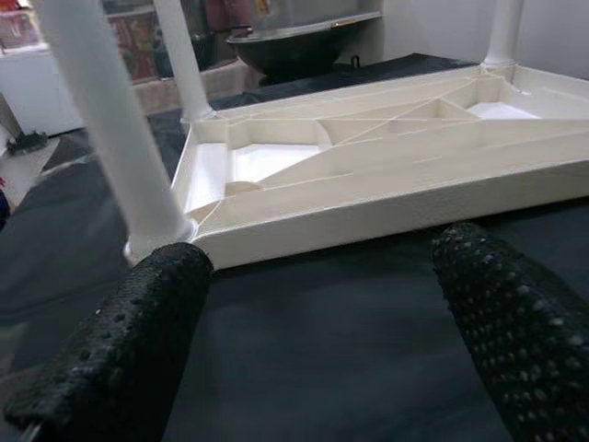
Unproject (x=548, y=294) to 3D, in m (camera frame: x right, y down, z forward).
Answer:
(0.044, 0.013, 0.065)

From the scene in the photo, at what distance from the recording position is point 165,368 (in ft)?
0.232

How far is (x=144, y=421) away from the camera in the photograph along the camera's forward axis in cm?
6.4

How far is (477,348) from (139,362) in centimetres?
6.8

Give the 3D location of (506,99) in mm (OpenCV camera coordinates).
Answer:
(275, -158, 485)

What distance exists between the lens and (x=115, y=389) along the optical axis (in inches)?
2.23

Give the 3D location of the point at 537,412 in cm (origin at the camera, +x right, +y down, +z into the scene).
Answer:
(4.1, 3.2, 6.3)

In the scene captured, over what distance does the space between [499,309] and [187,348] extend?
6.5 centimetres

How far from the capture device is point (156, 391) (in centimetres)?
6.8

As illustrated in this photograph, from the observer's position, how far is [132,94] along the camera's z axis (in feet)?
0.780

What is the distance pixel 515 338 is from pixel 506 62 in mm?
528

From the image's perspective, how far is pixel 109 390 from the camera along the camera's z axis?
0.182ft

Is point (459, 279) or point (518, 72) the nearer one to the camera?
point (459, 279)

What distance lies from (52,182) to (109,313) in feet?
1.871

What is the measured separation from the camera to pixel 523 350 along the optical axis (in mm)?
67

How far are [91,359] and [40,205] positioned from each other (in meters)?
0.516

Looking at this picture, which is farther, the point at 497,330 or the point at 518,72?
the point at 518,72

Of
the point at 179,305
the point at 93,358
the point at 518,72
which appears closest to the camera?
the point at 93,358

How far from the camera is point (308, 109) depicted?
47.8 centimetres

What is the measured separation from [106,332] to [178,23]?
1.670 ft

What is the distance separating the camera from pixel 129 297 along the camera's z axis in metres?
0.068

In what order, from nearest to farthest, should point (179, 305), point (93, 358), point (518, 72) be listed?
1. point (93, 358)
2. point (179, 305)
3. point (518, 72)
